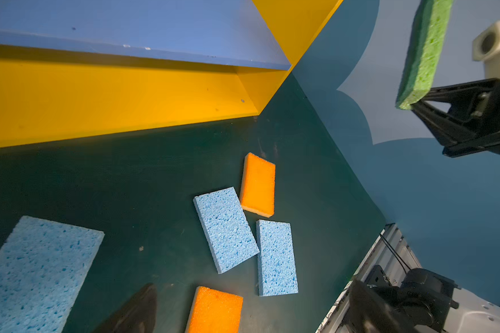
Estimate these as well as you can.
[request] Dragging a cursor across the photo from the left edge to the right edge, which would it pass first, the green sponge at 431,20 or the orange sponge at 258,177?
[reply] the orange sponge
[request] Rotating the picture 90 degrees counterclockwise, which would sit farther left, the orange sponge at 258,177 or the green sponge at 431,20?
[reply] the green sponge
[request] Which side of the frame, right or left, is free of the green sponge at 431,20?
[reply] left
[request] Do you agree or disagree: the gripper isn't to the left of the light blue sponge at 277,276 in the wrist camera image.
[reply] disagree
